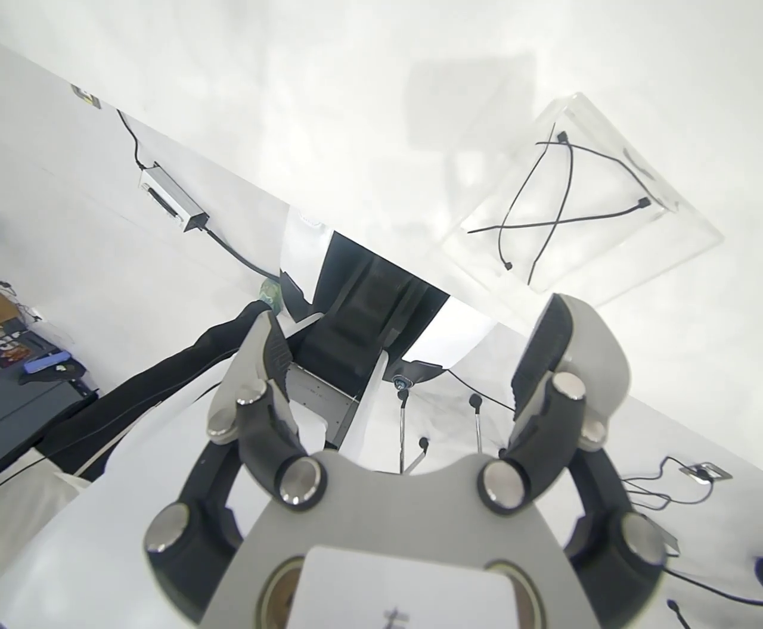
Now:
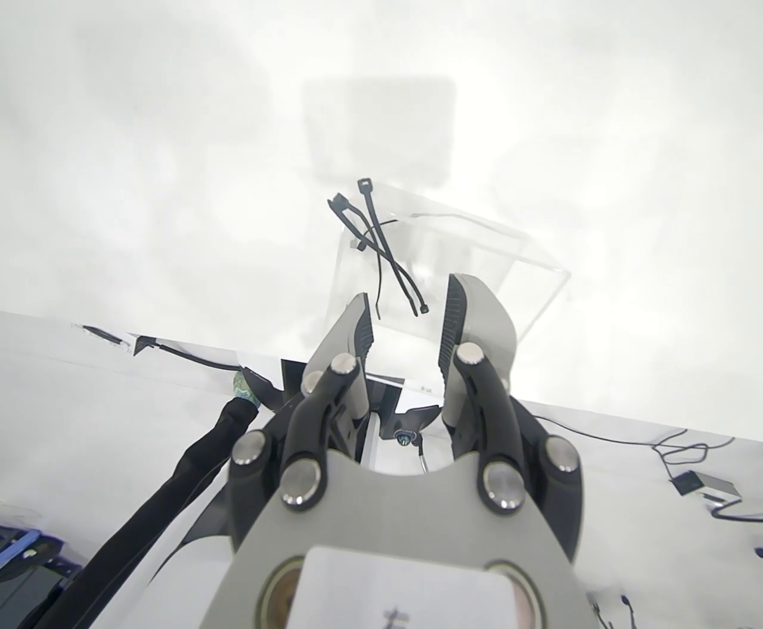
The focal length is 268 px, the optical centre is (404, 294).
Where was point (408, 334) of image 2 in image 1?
[497, 261]
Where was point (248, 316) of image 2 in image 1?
[361, 198]
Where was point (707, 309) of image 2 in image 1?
out of view
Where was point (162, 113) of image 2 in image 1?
out of view
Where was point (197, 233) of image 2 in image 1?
[355, 99]
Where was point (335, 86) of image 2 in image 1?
out of view
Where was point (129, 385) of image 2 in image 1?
[171, 258]
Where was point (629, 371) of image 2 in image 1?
[687, 364]
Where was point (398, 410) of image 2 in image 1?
[406, 357]
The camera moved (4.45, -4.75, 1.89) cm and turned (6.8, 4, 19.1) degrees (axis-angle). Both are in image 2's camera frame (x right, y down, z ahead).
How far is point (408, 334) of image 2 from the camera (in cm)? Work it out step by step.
Same point in image 1: (497, 261)
Lens distortion: small
With the camera's turn undone = (497, 261) rotated by (-6.8, -4, -19.1) degrees = (466, 268)
Parallax in y = 268 - 334 = -66 px
Pixels from centre = 268 - 294 = -26 px
Depth = (focal length · move down - pixels from centre · move ahead) / parallax = (268 · (-4.75) - (-26) · 1.89) / (-66) = (-1273 - (-49.14)) / (-66) = -1223.86 / (-66) = 18.5 cm
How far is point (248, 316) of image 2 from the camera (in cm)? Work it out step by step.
Same point in image 1: (361, 198)
Lens distortion: small
With the camera's turn undone = (361, 198) rotated by (-6.8, -4, -19.1) degrees = (320, 253)
Parallax in x = 320 - 248 = 72 px
Pixels from centre = 320 - 404 = -84 px
Depth = (focal length · move right - pixels from centre · move ahead) / parallax = (268 · 4.45 - (-84) · 1.89) / 72 = (1192.6 - (-158.76)) / 72 = 1351.36 / 72 = 18.8 cm
